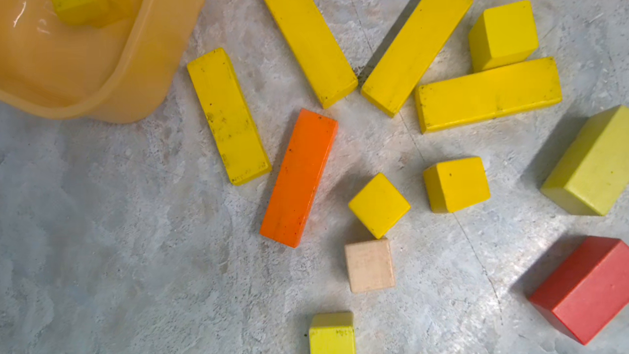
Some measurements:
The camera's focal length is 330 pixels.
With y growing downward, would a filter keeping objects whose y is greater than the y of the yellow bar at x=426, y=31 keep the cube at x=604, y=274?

yes

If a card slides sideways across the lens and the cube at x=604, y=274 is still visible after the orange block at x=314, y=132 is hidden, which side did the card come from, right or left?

left

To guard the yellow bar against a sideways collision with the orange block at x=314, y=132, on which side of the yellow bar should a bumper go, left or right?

left

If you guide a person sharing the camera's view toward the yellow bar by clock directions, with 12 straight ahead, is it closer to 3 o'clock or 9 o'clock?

3 o'clock

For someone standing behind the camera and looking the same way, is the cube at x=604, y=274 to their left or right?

right

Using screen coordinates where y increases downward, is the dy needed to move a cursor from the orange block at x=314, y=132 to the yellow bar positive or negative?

negative

